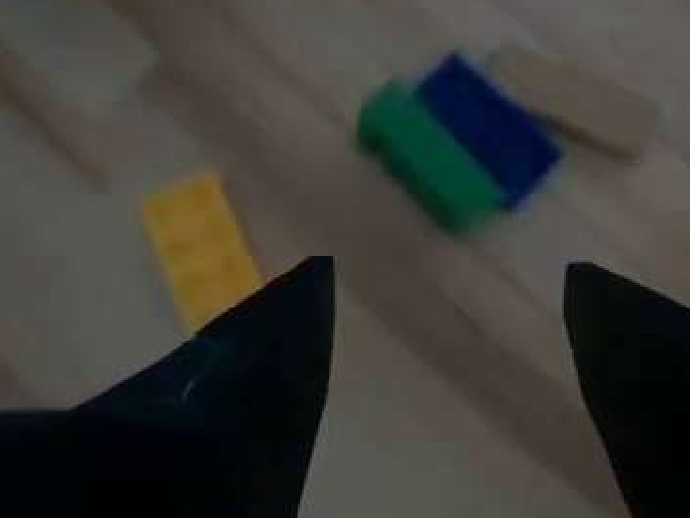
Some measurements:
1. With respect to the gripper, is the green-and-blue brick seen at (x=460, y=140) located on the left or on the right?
right
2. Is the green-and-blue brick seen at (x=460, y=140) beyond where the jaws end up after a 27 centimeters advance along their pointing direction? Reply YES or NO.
NO
